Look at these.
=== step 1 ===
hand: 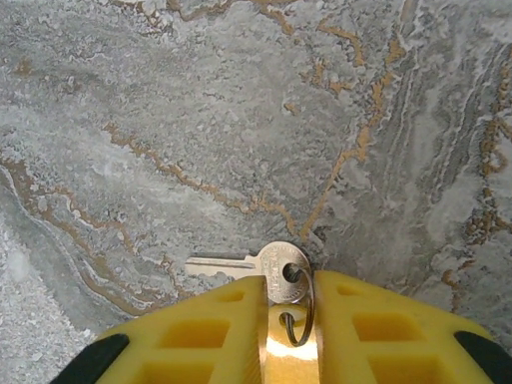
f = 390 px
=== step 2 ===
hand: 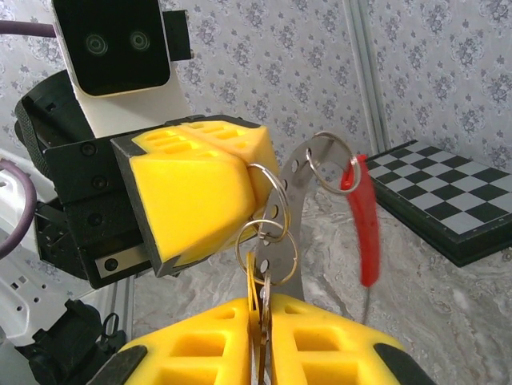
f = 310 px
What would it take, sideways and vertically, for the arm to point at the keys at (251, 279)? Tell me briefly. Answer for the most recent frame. Just 0.003 metres left and 0.012 metres up.
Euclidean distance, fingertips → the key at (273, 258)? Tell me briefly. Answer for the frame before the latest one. 0.014 metres from the fingertips.
